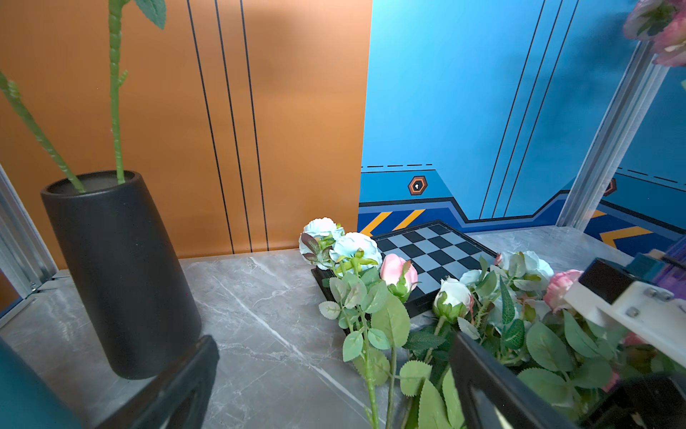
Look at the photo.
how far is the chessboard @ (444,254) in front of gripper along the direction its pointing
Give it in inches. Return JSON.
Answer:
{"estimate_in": 11.8}
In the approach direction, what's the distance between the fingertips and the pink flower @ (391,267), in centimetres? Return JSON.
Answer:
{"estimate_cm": 20.1}
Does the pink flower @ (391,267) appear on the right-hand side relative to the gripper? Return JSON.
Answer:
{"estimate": true}
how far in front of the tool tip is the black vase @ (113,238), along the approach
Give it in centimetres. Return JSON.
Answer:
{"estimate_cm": 12.1}
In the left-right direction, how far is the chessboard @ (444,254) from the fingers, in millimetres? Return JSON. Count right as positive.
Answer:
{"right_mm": 200}
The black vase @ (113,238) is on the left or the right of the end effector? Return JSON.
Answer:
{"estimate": "left"}
